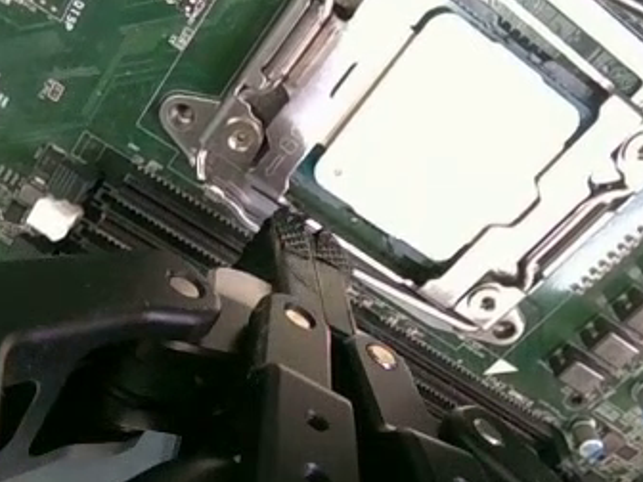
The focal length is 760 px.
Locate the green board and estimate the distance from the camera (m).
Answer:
[14, 43], 0.155 m

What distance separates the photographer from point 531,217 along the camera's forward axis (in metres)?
0.17

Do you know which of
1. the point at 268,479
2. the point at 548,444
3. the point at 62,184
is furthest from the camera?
the point at 548,444

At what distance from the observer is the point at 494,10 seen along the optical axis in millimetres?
152

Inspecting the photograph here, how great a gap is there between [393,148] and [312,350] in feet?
0.20

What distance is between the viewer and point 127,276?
105 millimetres

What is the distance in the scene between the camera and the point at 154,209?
0.17 m

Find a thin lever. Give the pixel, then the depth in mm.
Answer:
[626,4], 155 mm

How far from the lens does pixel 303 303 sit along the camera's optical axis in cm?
12.5

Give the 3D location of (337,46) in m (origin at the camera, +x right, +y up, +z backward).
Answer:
(0.003, 0.037, -0.151)

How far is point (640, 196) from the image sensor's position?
176 mm

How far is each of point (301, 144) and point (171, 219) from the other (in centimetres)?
3.5

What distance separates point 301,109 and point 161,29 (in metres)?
0.03

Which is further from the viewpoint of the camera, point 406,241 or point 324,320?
point 406,241

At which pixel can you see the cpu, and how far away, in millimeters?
(456, 111), 157 millimeters

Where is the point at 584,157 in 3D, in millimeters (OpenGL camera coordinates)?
(53, 17, -164)

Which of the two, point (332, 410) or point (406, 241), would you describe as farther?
point (406, 241)

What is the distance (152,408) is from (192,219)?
2.76 inches

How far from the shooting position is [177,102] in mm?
161

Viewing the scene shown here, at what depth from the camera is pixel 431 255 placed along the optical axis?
173 mm

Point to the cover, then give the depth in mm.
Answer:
[253, 111], 158 mm
